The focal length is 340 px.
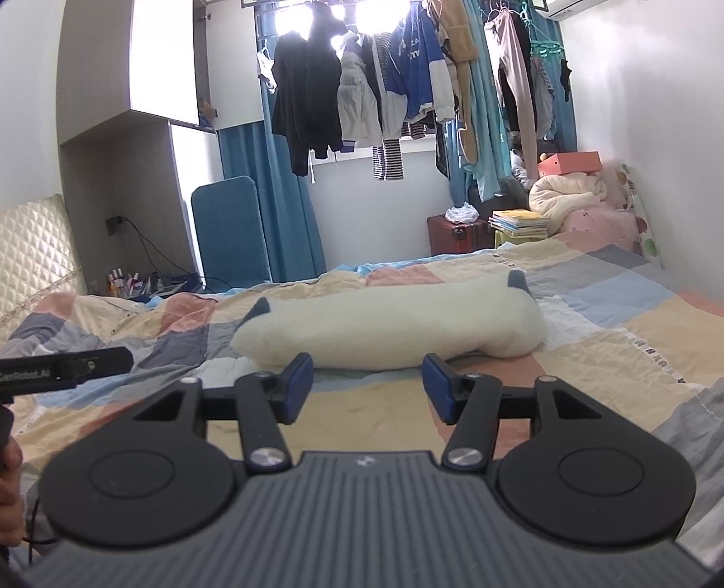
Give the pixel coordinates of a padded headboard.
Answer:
(31, 248)

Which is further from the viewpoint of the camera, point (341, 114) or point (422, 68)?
point (341, 114)

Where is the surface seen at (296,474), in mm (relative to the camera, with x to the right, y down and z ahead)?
(-13, 35, 52)

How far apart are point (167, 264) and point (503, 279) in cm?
164.1

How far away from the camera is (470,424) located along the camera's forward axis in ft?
0.22

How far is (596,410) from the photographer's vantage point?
0.210 ft

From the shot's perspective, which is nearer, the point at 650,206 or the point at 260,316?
the point at 260,316

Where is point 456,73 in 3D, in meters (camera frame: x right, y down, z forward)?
(0.420, -0.999, 1.353)

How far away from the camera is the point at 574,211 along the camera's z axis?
1581 mm

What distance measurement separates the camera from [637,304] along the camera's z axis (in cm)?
51.6

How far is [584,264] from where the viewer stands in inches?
29.57

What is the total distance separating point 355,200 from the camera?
8.225 ft

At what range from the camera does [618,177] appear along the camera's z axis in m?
1.59

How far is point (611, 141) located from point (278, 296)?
7.203ft

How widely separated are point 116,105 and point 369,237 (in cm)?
201.7

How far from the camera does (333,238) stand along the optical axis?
2.57m

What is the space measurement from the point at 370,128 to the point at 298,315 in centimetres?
149.3

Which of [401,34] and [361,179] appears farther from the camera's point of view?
[361,179]
